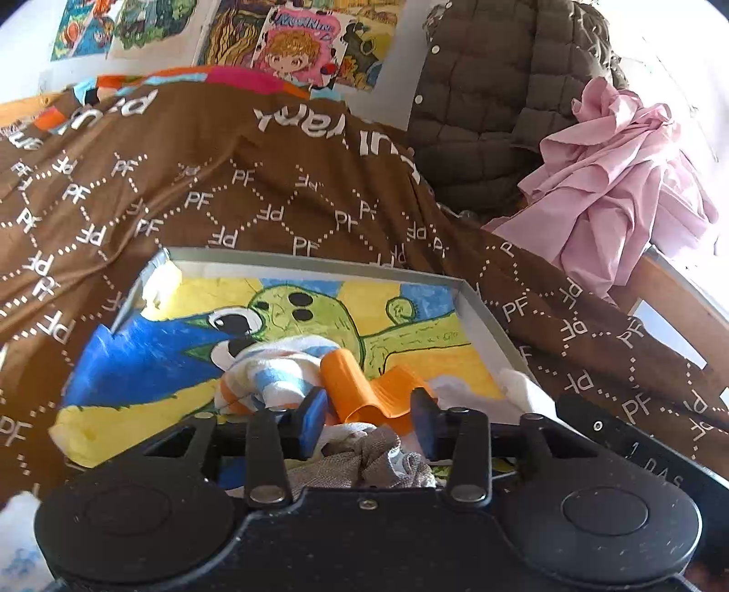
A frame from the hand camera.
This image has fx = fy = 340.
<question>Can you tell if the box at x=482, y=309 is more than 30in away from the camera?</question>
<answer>No.</answer>
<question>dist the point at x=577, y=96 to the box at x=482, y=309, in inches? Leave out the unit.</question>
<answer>17.7</answer>
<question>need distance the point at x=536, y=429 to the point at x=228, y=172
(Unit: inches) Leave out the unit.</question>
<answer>18.2</answer>
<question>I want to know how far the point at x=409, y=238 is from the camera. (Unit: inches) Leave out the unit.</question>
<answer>18.1</answer>
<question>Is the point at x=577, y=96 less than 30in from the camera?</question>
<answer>Yes.</answer>
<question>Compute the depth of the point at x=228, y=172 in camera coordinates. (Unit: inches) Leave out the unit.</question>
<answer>16.1</answer>
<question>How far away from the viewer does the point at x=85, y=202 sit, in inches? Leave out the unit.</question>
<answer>11.3</answer>
